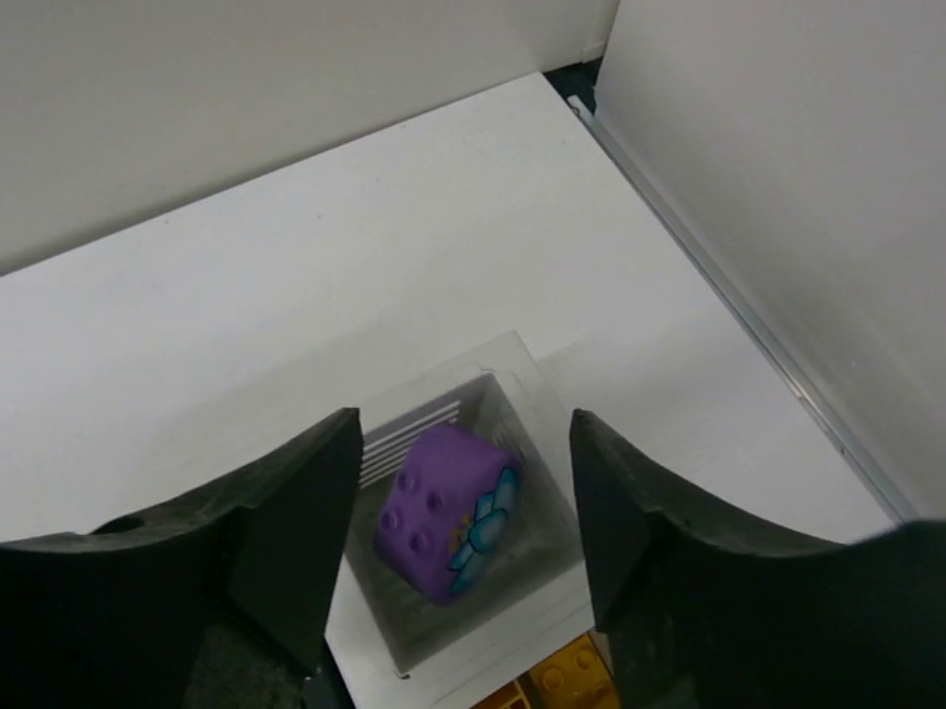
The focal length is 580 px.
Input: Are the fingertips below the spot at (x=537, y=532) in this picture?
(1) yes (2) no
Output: 2
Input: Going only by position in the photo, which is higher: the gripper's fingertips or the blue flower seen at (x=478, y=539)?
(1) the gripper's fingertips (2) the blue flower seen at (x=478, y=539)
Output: 1
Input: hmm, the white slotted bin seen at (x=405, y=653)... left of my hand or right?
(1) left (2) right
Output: 1
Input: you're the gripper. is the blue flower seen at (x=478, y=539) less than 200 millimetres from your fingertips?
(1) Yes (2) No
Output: 1
